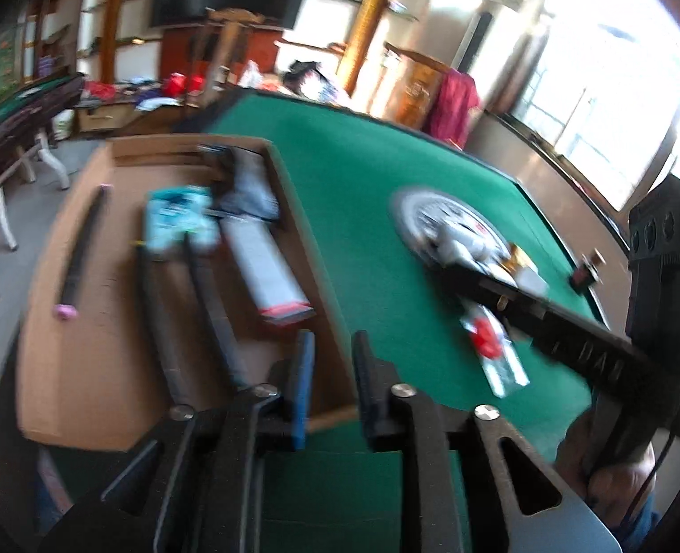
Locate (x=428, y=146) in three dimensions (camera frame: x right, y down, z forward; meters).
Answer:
(0.221, -0.323, 0.605)

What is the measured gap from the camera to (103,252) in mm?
164

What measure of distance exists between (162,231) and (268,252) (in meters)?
0.087

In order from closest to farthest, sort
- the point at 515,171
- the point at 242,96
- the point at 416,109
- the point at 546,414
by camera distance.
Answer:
the point at 546,414 → the point at 242,96 → the point at 416,109 → the point at 515,171

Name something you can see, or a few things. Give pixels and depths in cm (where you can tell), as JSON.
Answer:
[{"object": "green desk", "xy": [361, 197], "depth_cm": 34.3}, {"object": "long white box", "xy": [267, 268], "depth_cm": 18.5}, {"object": "shallow cardboard tray", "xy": [89, 362]}, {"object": "dark crumpled bag", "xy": [245, 183], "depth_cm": 21.6}, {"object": "teal tissue pack", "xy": [178, 221], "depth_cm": 18.6}]

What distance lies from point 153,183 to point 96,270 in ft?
0.401

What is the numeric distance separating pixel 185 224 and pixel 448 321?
0.822 feet

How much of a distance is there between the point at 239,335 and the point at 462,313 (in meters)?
0.216

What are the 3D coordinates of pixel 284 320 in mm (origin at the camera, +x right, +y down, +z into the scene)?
(-34, 27, 167)

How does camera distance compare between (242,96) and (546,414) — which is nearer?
(546,414)

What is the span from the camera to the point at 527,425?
198mm

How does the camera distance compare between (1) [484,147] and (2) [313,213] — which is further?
(1) [484,147]

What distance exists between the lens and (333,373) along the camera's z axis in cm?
16.0

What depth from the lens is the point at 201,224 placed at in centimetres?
19.1

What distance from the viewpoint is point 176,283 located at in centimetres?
17.7

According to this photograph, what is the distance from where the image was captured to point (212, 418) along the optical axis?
0.215 feet

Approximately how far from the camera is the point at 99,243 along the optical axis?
0.166 metres

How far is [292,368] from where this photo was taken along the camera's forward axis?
8.9 cm
